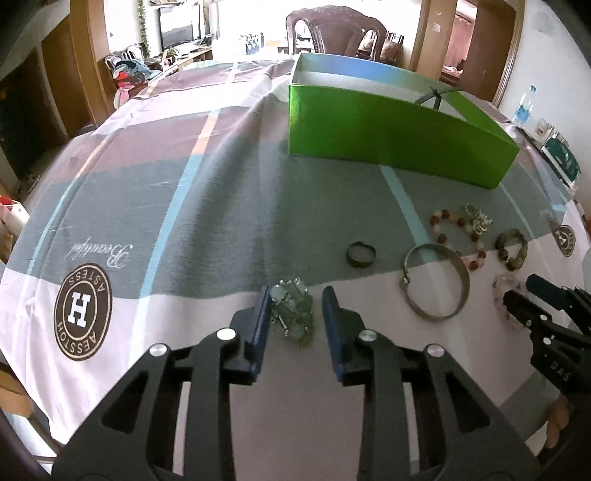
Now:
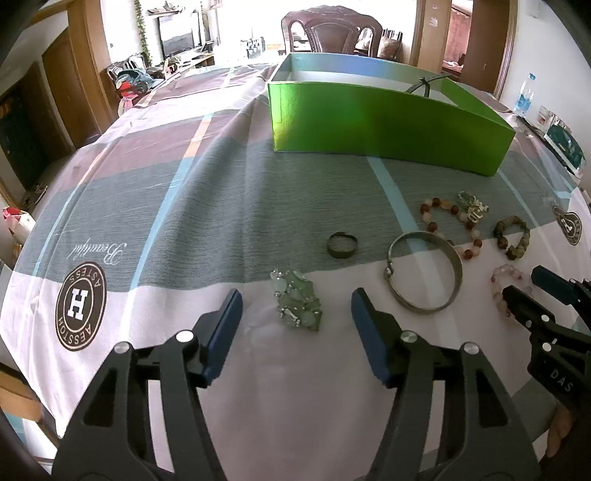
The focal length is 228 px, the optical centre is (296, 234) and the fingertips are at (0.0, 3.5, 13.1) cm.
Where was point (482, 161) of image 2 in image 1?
[486, 174]
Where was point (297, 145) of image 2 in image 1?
[312, 150]
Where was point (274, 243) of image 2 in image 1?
[295, 251]
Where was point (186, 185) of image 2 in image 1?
[199, 185]
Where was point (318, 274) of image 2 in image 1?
[338, 284]
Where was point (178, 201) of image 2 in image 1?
[192, 203]
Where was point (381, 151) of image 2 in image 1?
[392, 160]
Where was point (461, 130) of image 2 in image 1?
[470, 145]
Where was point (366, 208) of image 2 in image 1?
[381, 218]
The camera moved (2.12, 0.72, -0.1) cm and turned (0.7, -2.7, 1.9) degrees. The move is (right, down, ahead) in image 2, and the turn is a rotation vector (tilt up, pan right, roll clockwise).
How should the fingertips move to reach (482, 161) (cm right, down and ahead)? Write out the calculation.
Same point in image 1: (486, 174)
Lens distortion: too large to triangulate
Depth by eye ≈ 18.6 cm
Right of the camera ≈ 21.6 cm
Down from the camera ≈ -8.5 cm
From the fingertips = (right, down, depth) − fingertips = (21.6, -8.5, 18.6) − (0.0, 3.5, 13.1) = (21.6, -12.0, 5.5) cm
Would closing now pinch that exact spot? no
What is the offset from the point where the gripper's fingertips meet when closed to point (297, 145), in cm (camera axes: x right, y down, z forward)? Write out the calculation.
Same point in image 1: (312, 150)
Lens distortion: small
Corrected for the turn = (312, 150) rotated by (-0.7, 2.7, -1.9) degrees = (320, 152)
Shift in x = 320 − 297 = 23 px
Pixels from centre = 320 − 296 = 24 px
Depth = (focal length × move right − pixels from centre × move ahead) / shift = (228 × 2.12 − 24 × (-0.1)) / 23 = (483.36 − (-2.4)) / 23 = 485.76 / 23 = 21.1 cm
Right of the camera ≈ 0.1 cm
Down from the camera ≈ -8.7 cm
From the fingertips = (right, down, depth) − fingertips = (0.1, -8.7, 21.1) − (0.0, 3.5, 13.1) = (0.1, -12.2, 8.0) cm
Would closing now pinch that exact spot? no
